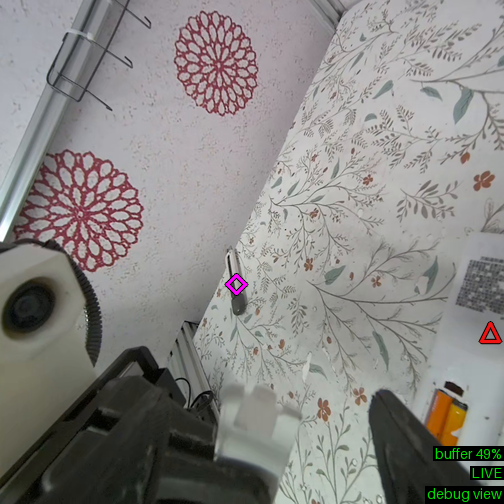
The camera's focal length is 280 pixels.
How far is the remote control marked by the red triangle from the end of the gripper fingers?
Around 17.7 cm to the remote control marked by the red triangle.
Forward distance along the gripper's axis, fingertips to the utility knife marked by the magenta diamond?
Approximately 36.0 cm.
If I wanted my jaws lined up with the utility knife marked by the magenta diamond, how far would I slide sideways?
It comes to 5.6 cm left.
